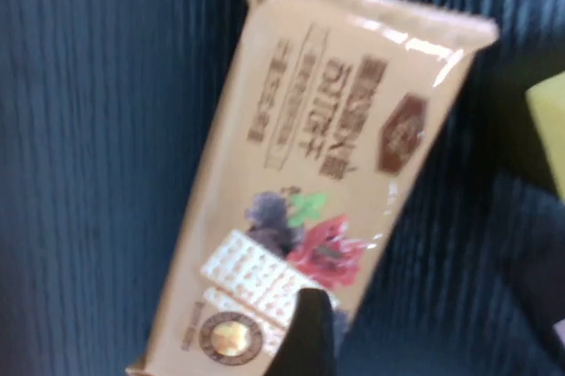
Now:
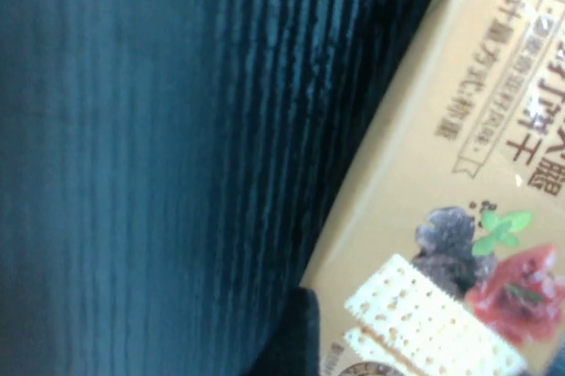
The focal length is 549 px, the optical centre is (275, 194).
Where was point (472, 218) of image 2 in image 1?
[284, 200]
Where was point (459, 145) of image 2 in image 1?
[266, 147]
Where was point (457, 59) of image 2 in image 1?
[255, 86]
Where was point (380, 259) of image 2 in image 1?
[224, 235]
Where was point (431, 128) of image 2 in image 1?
[244, 137]
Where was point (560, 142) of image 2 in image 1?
[337, 142]
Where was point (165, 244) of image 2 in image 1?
[73, 233]
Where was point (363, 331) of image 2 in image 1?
[217, 289]
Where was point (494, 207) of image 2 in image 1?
[298, 190]
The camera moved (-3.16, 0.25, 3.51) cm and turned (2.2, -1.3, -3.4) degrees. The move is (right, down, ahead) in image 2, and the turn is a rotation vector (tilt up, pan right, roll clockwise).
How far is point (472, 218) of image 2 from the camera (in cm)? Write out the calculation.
Match in image 1: (284, 200)
Lens distortion: small
Corrected for the turn = (284, 200) rotated by (-2.2, 1.3, 3.4) degrees = (295, 222)
Parallax in x = 295 - 472 = -177 px
Pixels from centre = 295 - 275 = 20 px
Depth = (focal length * move right - pixels from centre * move ahead) / parallax = (549 * (-3.16) - 20 * 3.51) / (-177) = (-1734.84 - 70.2) / (-177) = -1805.04 / (-177) = 10.2 cm
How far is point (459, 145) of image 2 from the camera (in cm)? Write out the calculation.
Match in image 1: (266, 147)
Lens distortion: small
Corrected for the turn = (266, 147) rotated by (-2.2, 1.3, 3.4) degrees = (281, 168)
Parallax in x = 281 - 459 = -178 px
Pixels from centre = 281 - 275 = 6 px
Depth = (focal length * move right - pixels from centre * move ahead) / parallax = (549 * (-3.16) - 6 * 3.51) / (-178) = (-1734.84 - 21.06) / (-178) = -1755.9 / (-178) = 9.9 cm
